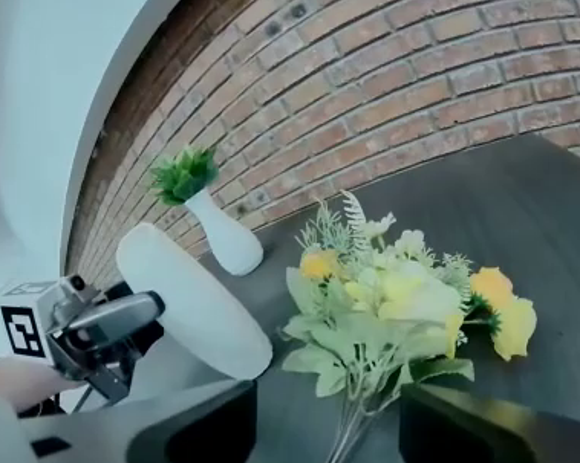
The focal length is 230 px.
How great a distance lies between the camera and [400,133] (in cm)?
49.8

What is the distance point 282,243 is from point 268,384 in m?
0.370

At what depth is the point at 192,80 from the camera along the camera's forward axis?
0.612 m

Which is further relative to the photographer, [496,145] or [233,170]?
[233,170]

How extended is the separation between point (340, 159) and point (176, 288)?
51.1 centimetres

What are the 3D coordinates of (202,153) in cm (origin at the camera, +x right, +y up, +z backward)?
(-17.7, 16.0, -46.3)

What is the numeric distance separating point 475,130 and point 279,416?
2.127ft

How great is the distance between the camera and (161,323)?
0.675ft

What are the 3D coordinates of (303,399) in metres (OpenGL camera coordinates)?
(0.009, -0.166, -0.191)

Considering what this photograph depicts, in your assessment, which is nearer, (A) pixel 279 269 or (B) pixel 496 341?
(B) pixel 496 341

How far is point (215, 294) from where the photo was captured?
22.2cm

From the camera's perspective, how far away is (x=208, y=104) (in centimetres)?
64.0

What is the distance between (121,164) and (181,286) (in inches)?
39.62

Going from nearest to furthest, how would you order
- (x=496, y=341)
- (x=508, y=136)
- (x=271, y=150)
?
(x=496, y=341)
(x=508, y=136)
(x=271, y=150)

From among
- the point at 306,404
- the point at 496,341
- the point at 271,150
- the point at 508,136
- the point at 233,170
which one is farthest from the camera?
the point at 233,170

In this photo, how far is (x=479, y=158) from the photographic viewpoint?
381mm

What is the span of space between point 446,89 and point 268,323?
59.0 centimetres

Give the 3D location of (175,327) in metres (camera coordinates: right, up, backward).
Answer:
(-0.116, -0.090, -0.206)

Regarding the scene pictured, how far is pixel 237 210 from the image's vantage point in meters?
0.814

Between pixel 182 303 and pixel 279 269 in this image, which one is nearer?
pixel 182 303

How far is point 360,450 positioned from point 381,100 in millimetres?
610

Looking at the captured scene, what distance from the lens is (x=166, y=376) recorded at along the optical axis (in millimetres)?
379

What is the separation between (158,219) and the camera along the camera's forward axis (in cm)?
101.4
